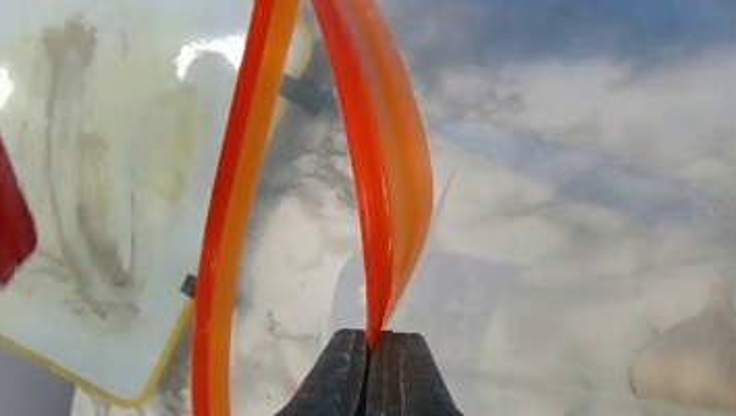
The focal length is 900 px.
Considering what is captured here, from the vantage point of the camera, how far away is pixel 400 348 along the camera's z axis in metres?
0.134

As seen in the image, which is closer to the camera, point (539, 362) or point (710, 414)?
point (710, 414)

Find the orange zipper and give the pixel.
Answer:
(250, 150)

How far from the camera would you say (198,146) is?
597 mm

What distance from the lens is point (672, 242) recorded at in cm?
39.6

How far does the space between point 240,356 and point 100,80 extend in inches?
7.96

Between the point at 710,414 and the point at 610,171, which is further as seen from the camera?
the point at 610,171

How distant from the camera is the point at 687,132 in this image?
1.304 feet

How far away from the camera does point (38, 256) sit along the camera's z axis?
2.055 feet

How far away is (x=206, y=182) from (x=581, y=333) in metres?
0.285

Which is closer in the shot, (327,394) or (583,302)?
(327,394)

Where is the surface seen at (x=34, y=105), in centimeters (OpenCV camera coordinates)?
(-21.8, -6.7, 60.7)

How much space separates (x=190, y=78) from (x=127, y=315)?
168 millimetres

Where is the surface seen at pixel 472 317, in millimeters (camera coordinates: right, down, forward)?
(55, 57, 463)

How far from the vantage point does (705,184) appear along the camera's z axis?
1.272 feet

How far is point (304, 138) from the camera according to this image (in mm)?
604

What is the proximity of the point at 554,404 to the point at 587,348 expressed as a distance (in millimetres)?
31

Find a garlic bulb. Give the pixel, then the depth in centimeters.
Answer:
(718, 379), 35.3 centimeters

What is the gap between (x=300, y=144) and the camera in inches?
23.84
